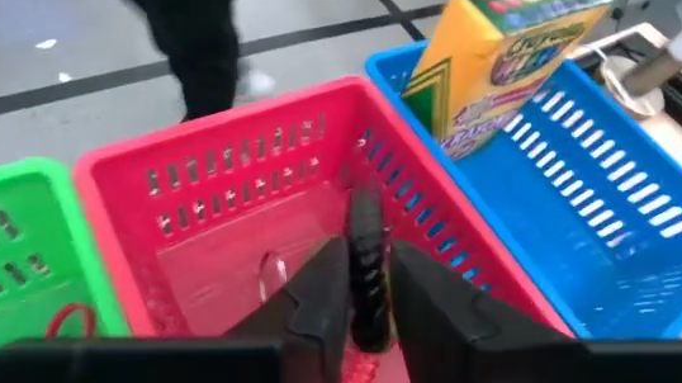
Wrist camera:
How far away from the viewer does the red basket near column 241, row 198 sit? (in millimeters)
about 178 millimeters

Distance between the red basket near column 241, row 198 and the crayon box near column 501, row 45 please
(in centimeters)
about 11.8 centimeters

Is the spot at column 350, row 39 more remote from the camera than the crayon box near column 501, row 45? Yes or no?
yes

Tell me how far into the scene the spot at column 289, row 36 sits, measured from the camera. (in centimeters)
about 174.4 centimeters

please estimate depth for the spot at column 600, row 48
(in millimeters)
about 585 millimeters

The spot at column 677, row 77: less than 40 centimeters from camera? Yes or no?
no

